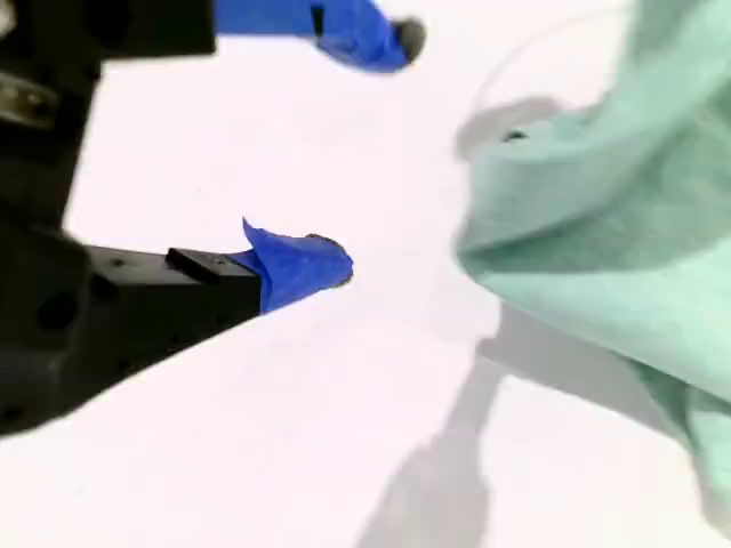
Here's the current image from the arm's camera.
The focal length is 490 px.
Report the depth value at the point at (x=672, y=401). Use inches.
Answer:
I'd say 6.0 in.
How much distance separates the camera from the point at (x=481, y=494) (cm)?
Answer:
I'd say 18.0 cm.
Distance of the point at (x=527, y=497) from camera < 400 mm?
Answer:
yes
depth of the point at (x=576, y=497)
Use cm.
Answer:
Close to 16.2 cm.
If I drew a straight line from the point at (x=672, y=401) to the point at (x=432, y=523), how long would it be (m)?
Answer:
Around 0.099 m.
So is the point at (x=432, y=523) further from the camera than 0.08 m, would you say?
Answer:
yes
